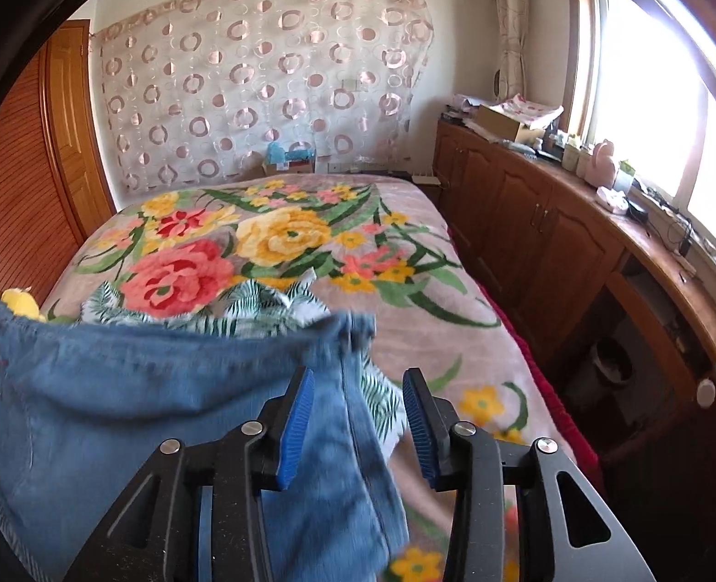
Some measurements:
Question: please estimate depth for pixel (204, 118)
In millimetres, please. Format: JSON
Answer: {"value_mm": 1428}

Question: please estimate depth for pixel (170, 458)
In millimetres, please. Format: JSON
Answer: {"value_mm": 58}

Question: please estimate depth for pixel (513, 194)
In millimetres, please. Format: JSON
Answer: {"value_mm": 1134}

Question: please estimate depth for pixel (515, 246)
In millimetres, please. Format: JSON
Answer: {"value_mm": 1180}

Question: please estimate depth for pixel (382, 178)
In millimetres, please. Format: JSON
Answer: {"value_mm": 1217}

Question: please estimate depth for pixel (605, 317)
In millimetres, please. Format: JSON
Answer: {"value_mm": 793}

